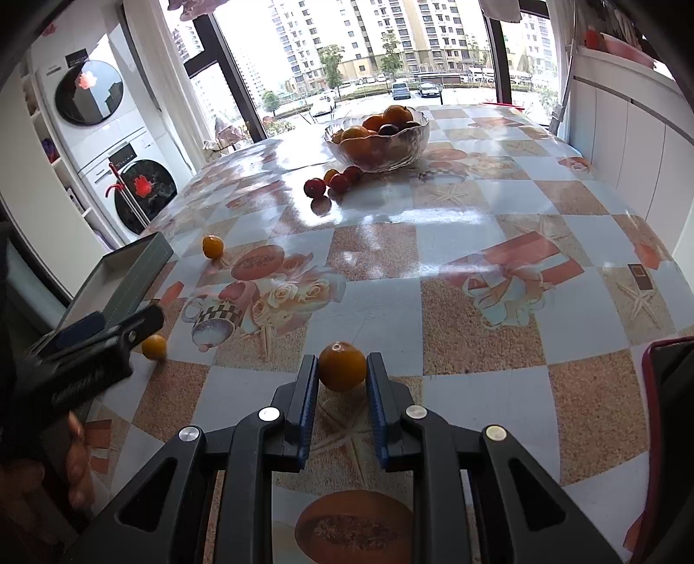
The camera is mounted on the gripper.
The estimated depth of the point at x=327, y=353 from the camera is 115 millimeters.
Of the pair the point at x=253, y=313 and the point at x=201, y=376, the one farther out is the point at x=253, y=313.
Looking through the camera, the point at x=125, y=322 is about 125 millimeters away.
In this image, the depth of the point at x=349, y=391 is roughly 126 millimeters.
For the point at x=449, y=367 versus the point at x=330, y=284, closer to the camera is the point at x=449, y=367.
